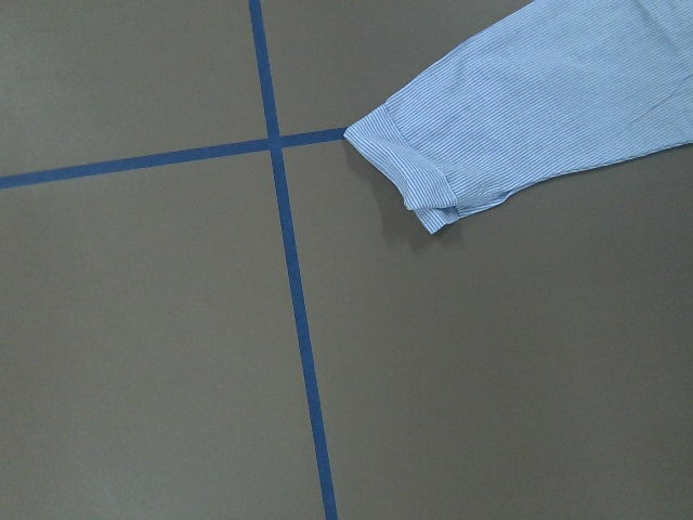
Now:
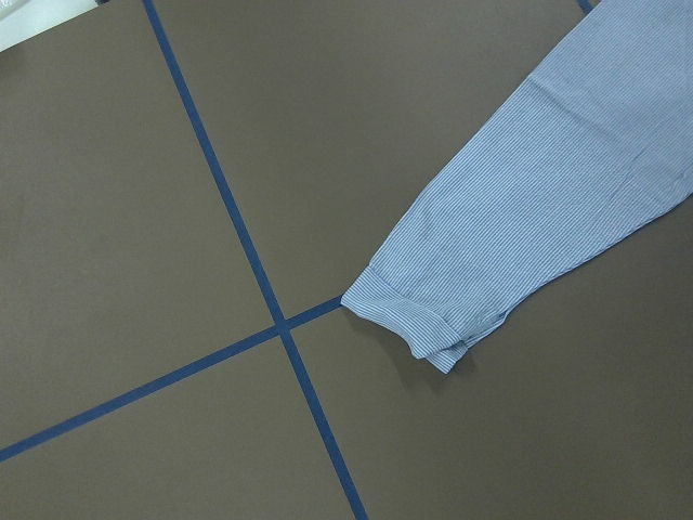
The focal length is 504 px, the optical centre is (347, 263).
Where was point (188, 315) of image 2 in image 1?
[177, 101]
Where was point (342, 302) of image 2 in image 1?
[346, 134]
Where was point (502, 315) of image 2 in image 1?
[505, 194]
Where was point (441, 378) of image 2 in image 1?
[423, 240]
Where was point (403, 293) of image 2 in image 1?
[412, 142]
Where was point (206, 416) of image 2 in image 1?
[171, 210]
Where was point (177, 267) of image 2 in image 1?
[176, 44]
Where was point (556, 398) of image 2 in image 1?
[529, 289]
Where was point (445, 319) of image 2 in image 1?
[448, 178]
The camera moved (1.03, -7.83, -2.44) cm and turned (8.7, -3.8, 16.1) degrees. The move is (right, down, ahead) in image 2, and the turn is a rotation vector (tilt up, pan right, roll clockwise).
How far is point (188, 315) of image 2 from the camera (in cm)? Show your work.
Same point in image 1: (177, 101)
Lens distortion: small
With the camera's turn undone = (177, 101) rotated by (-8.7, 3.8, -16.1) degrees = (192, 229)
Disparity in y = 229 - 315 = -86 px
Pixels from centre = 229 - 263 = -34 px
Depth = (focal length * move down - pixels from centre * move ahead) / disparity = (504 * (-7.83) - (-34) * (-2.44)) / (-86) = (-3946.32 - 82.96) / (-86) = -4029.28 / (-86) = 46.9 cm
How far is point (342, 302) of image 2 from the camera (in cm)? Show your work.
Same point in image 1: (346, 134)
Lens distortion: small
With the camera's turn undone = (346, 134) rotated by (-8.7, 3.8, -16.1) degrees = (354, 213)
Disparity in y = 213 - 302 = -89 px
Pixels from centre = 213 - 263 = -50 px
Depth = (focal length * move down - pixels from centre * move ahead) / disparity = (504 * (-7.83) - (-50) * (-2.44)) / (-89) = (-3946.32 - 122) / (-89) = -4068.32 / (-89) = 45.7 cm
